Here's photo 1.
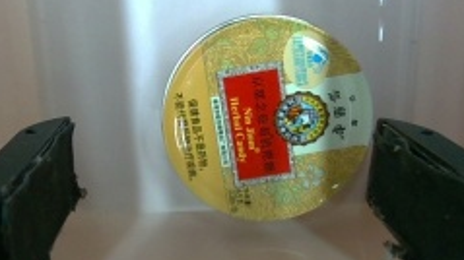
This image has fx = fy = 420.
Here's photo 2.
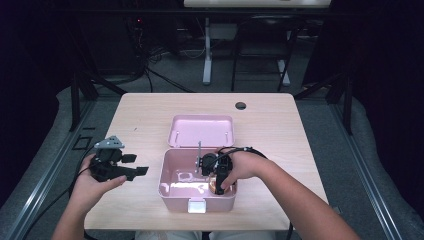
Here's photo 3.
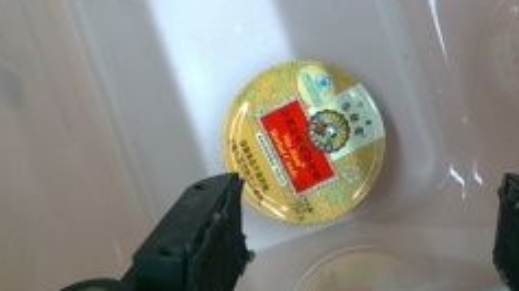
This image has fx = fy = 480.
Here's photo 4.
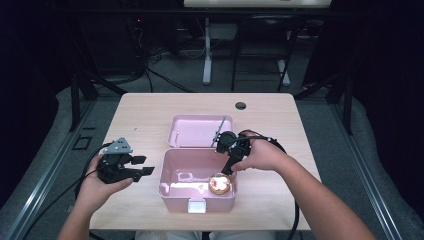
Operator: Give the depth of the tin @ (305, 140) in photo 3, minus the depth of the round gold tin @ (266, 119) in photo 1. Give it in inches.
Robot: 2.4 in
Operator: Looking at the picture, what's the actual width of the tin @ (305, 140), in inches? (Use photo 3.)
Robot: 2.6 in
